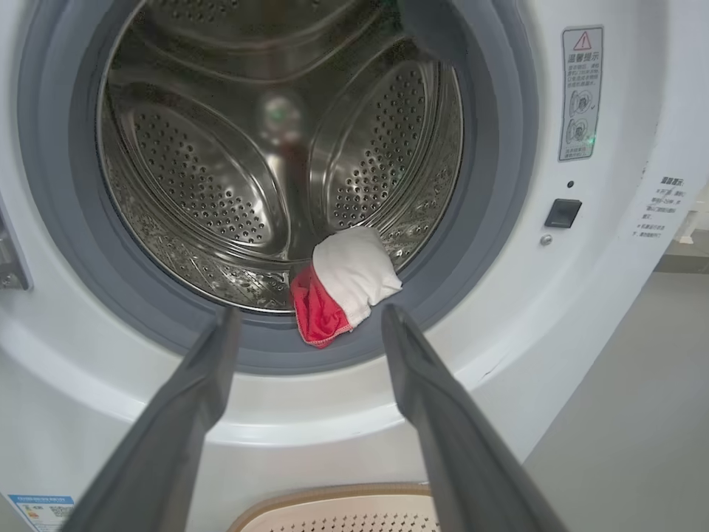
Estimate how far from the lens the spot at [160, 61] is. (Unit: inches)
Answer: about 16.1 inches
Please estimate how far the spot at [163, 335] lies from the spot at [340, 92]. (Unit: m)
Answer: about 0.382 metres
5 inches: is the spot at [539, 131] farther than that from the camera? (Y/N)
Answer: Y
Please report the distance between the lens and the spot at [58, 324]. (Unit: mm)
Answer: about 238 millimetres
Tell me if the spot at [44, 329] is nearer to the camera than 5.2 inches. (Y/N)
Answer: N
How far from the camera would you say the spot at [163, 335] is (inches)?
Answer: about 10.4 inches
